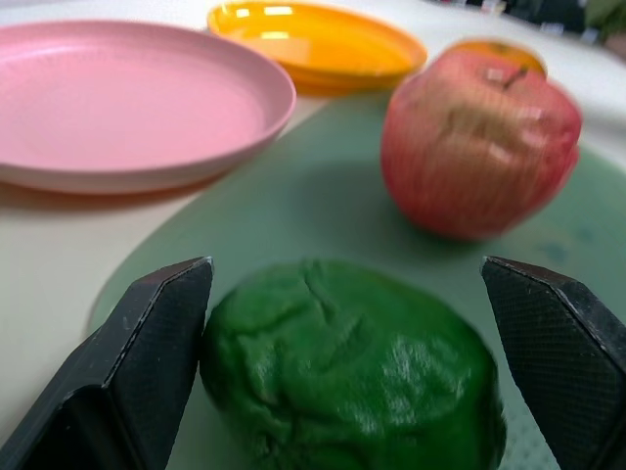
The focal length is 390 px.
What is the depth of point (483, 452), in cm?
6.9
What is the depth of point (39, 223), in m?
0.155
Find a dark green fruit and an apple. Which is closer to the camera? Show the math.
Dark green fruit: pixel (337, 367), depth: about 7.0 cm
Apple: pixel (479, 151), depth: about 13.5 cm
Depths: 7.0 < 13.5
Answer: dark green fruit
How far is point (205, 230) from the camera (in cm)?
16.4
